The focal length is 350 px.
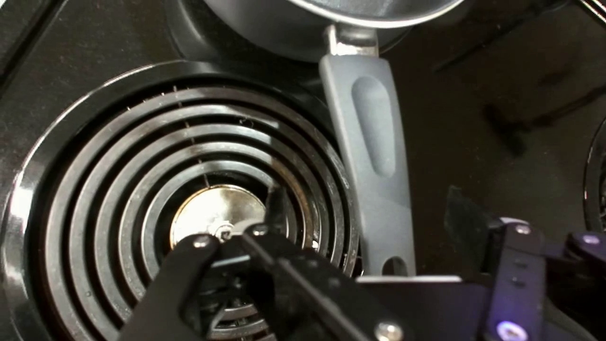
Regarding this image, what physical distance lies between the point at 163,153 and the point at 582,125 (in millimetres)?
398

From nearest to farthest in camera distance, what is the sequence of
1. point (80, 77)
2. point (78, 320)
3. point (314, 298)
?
point (314, 298), point (78, 320), point (80, 77)

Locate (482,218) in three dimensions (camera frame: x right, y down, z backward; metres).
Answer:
(0.068, 0.018, -0.133)

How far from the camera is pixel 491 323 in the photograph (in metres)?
0.07

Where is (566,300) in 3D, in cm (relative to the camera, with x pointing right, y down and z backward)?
(8.7, 4.3, -11.6)

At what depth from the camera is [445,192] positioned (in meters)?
0.29

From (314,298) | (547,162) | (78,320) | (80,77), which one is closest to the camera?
(314,298)

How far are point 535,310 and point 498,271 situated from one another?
1.7 centimetres

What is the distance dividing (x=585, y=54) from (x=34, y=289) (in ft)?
1.66

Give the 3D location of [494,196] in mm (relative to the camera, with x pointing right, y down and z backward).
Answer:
(168, 23, -310)

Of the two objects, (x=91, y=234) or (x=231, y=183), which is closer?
(x=91, y=234)

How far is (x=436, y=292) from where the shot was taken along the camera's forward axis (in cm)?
9.1

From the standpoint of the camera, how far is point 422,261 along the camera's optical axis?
28.1 centimetres

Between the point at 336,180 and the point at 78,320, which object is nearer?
the point at 78,320

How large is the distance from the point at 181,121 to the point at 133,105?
0.03 m

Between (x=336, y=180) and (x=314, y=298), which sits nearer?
(x=314, y=298)

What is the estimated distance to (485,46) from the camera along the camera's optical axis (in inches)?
12.57

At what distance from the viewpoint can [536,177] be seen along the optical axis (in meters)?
0.33

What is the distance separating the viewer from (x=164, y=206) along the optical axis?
20.7cm

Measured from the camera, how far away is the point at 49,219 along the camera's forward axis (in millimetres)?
185

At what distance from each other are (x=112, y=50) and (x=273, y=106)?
0.10 meters

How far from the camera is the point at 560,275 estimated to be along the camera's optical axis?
114mm

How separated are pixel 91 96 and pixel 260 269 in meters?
0.17
